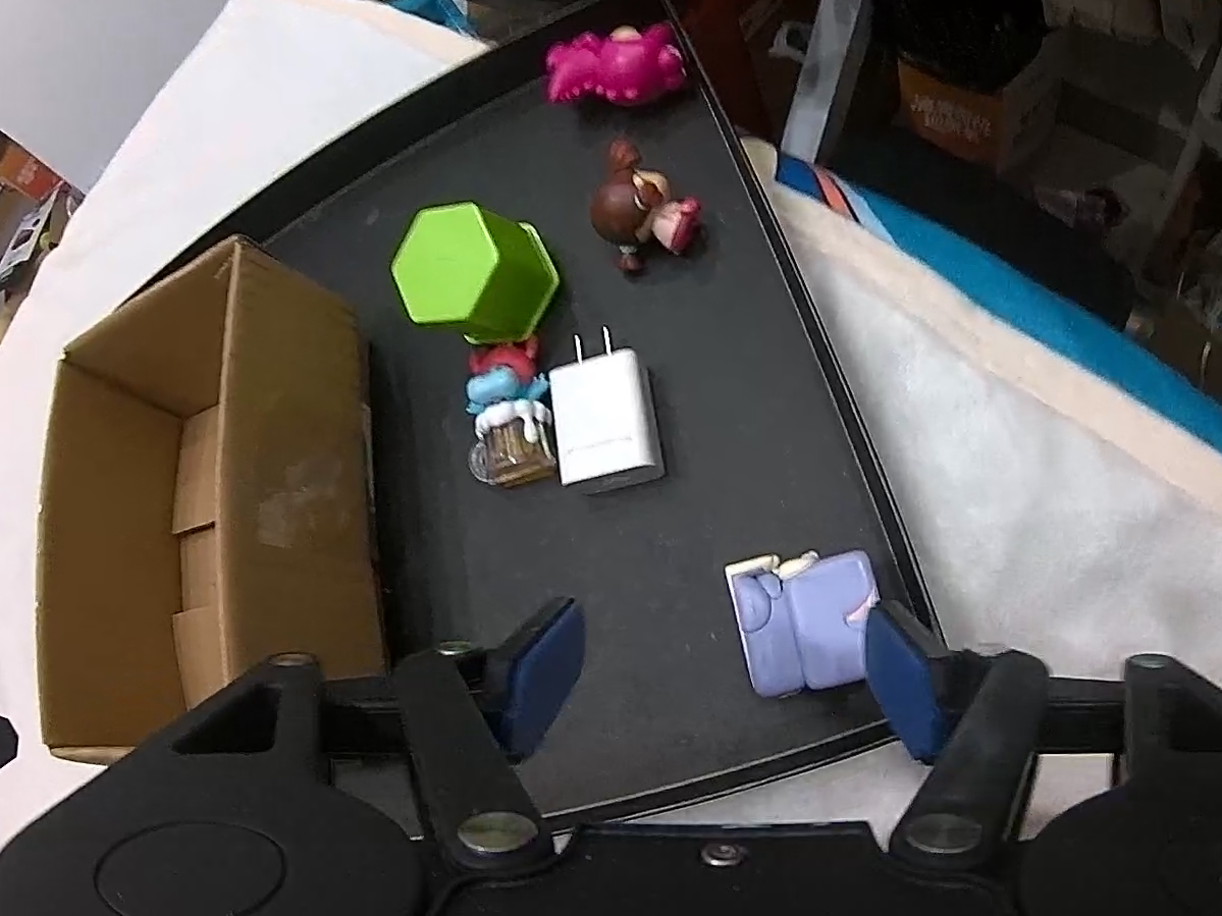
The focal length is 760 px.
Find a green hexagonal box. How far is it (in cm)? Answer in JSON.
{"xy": [472, 271], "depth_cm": 27.1}
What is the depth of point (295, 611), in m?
0.23
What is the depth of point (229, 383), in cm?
23.0
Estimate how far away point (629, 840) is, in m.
0.06
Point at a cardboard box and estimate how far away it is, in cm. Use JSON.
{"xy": [166, 381], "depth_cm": 31.3}
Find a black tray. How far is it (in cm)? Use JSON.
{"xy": [772, 464], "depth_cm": 27.6}
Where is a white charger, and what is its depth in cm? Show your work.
Location: (607, 445)
Endpoints: (589, 359), (615, 488)
Size in pixels = sqrt((615 - 589)**2 + (488 - 359)**2) = 132 px
Actual size ~ 5.0 cm
Depth = focal length * actual size / size in pixels = 760 * 5.0 / 132 = 28.8 cm
